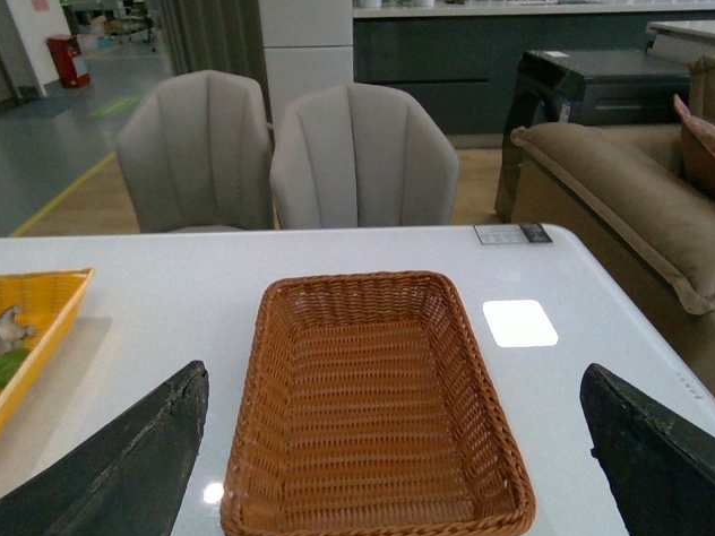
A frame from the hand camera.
The depth of the tray at x=35, y=316 is 62.9 cm.
In this image, the depth of pixel x=449, y=403 is roughly 48.8 cm.
The distance separating pixel x=449, y=403 and pixel x=2, y=386 is roughly 51.3 cm.
In camera coordinates, pixel x=2, y=386 has a depth of 51.6 cm.
